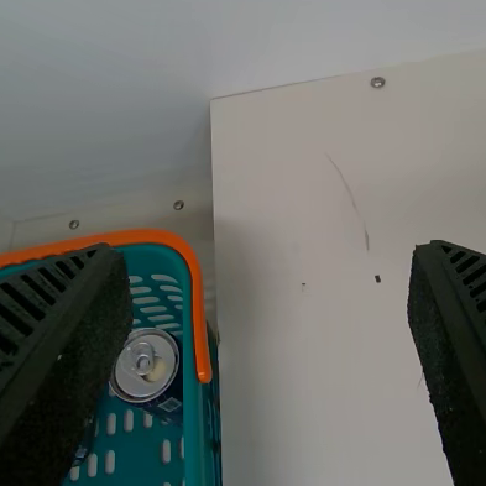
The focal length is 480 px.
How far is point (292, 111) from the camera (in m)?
0.470
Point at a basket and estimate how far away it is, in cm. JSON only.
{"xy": [146, 468], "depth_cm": 45.2}
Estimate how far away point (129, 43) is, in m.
0.423
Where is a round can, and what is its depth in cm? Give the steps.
Pixel: (146, 380)
Edges: (141, 408), (172, 336)
Size in pixels = sqrt((172 - 141)**2 + (408 - 336)**2) = 78 px
True size ~ 5.2 cm
Depth = focal length * true size / size in pixels = 480 * 5.2 / 78 = 32.0 cm
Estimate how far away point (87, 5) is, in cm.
38.7
